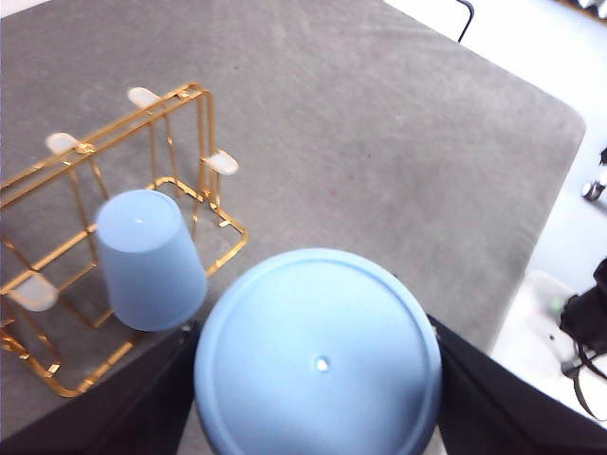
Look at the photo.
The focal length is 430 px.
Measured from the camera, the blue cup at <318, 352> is 3.9 inches away.
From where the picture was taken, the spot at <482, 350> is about 18.5 inches away.
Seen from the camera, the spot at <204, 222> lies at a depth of 19.4 inches.
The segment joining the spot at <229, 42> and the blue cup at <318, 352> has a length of 26.9 inches.
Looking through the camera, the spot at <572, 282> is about 21.6 inches away.
